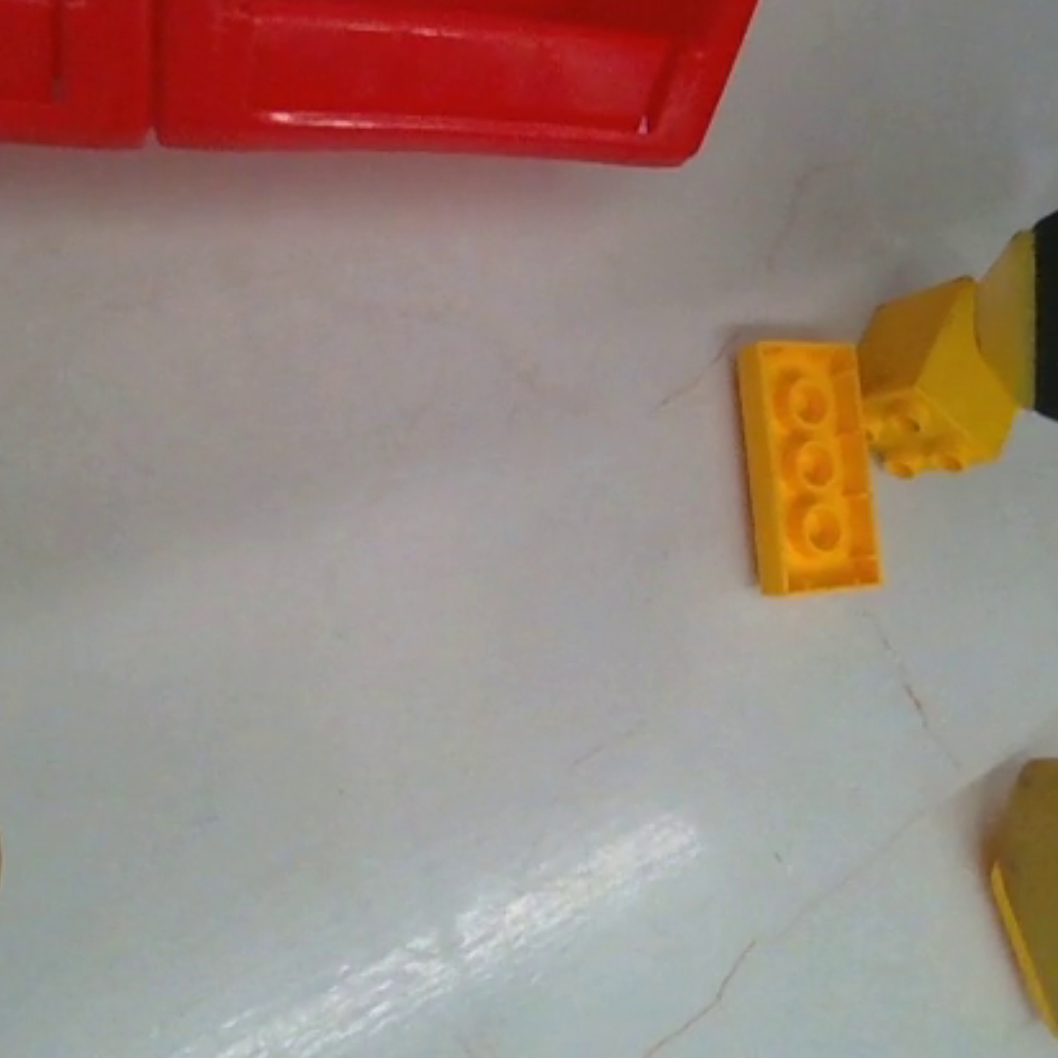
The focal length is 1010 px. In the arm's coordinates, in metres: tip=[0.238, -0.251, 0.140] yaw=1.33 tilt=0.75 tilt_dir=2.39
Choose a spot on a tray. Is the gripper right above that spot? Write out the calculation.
Tray: at (427, 70)
Going straight down, the gripper lands at: (242, 718)
Error right in the picture ≈ 0.024 m
Error up in the picture ≈ 0.125 m
Picture right, in the arm's axes = (cos(yaw), sin(yaw)) = (cos(1.33), sin(1.33)) = (0.238, 0.971)
Picture up, in the arm's axes = (-sin(yaw), cos(yaw)) = (-0.971, 0.238)
Move = error right × picture right + error up × picture up = 0.024 × (0.238, 0.971) + 0.125 × (-0.971, 0.238) = (-0.116, 0.053) m
Goal = tip + move = (0.238, -0.251) + (-0.116, 0.053) = (0.122, -0.198) m
Length of the move = √((-0.116)² + 0.053²) = 0.128 m
Lined up (within 0.02 m)? 0.128 ≥ 0.02, so no
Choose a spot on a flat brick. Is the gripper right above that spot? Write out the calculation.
Flat brick: at (810, 463)
Going straight down, the gripper lands at: (242, 718)
Error right in the picture ≈ 0.142 m
Error up in the picture ≈ 0.060 m
Picture right, in the arm's axes = (cos(yaw), sin(yaw)) = (cos(1.33), sin(1.33)) = (0.238, 0.971)
Picture up, in the arm's axes = (-sin(yaw), cos(yaw)) = (-0.971, 0.238)
Move = error right × picture right + error up × picture up = 0.142 × (0.238, 0.971) + 0.060 × (-0.971, 0.238) = (-0.024, 0.152) m
Goal = tip + move = (0.238, -0.251) + (-0.024, 0.152) = (0.214, -0.099) m
Length of the move = √((-0.024)² + 0.152²) = 0.154 m
Lined up (within 0.02 m)? 0.154 ≥ 0.02, so no
